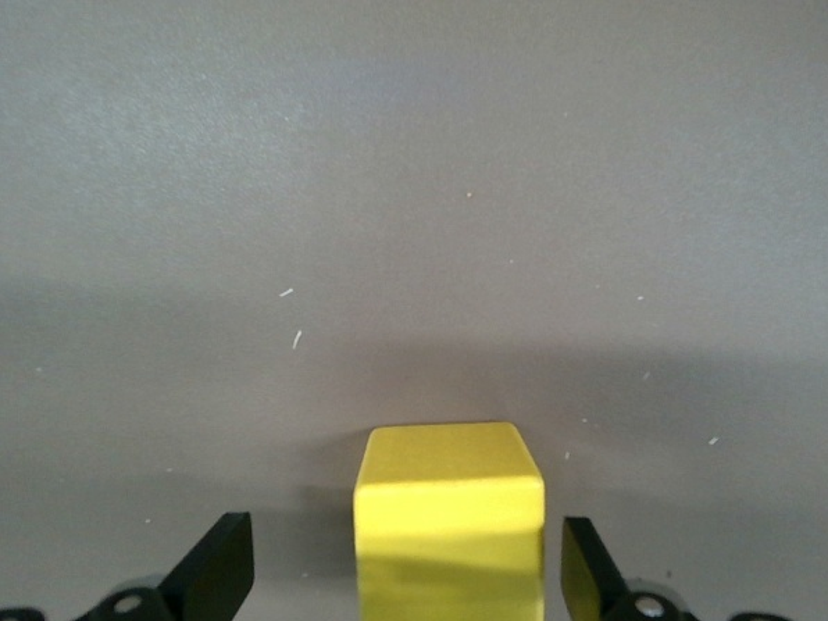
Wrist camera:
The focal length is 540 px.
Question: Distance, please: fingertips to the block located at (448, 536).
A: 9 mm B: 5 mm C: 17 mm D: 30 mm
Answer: D: 30 mm

